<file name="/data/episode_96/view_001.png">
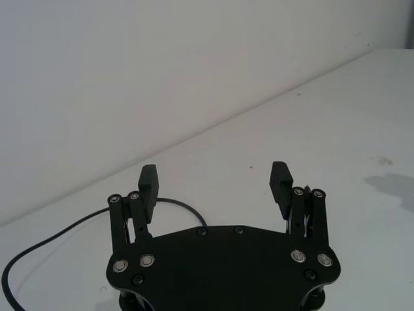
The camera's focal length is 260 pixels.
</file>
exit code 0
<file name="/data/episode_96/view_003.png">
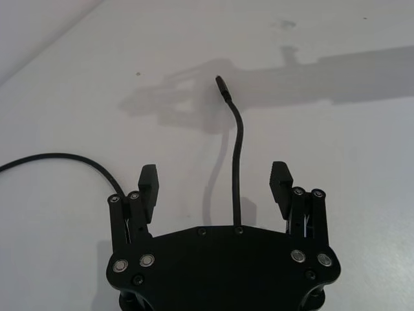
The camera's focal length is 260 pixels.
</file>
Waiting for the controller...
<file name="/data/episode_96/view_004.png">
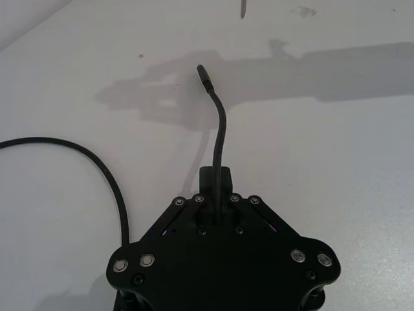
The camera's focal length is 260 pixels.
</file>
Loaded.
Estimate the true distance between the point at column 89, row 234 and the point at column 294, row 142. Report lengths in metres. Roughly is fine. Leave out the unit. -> 0.18
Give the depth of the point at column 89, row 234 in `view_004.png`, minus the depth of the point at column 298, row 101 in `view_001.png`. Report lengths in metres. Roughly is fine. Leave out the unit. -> -0.43
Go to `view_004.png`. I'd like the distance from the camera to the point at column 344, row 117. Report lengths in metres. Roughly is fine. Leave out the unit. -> 0.24
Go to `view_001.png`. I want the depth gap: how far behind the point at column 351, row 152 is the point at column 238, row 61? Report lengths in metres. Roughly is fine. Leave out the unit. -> 0.12
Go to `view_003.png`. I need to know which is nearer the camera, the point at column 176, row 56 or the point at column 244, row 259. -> point at column 244, row 259
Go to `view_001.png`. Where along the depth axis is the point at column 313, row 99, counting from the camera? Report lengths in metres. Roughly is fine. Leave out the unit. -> 0.61
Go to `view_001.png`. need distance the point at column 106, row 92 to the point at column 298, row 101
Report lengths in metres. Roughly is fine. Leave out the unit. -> 0.44
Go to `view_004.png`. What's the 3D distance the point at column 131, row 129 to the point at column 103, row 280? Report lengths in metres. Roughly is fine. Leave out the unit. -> 0.13
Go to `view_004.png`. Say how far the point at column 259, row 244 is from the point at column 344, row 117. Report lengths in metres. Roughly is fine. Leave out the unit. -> 0.19
